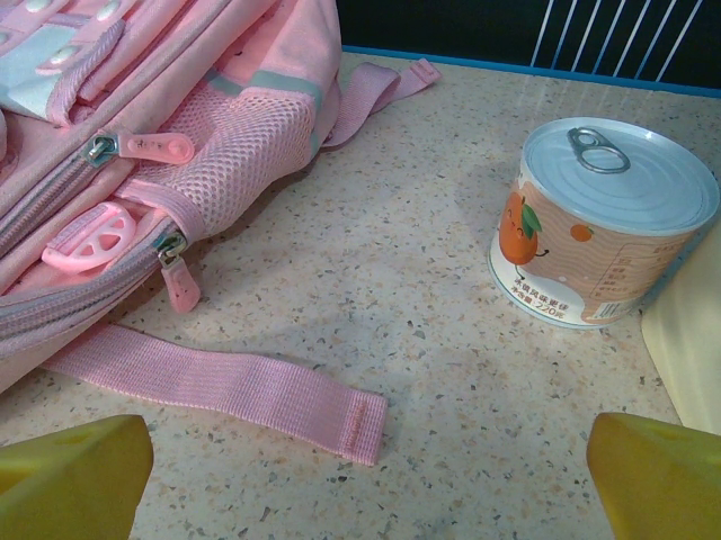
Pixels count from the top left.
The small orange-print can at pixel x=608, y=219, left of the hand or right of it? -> That's right.
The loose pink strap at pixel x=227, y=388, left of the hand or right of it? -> That's left.
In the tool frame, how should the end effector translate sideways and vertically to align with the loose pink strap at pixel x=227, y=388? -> Shift 5.3cm left and 4.0cm down.
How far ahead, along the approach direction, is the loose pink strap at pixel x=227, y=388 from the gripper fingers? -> Something like 6.1cm.
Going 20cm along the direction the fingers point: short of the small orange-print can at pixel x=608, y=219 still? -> No
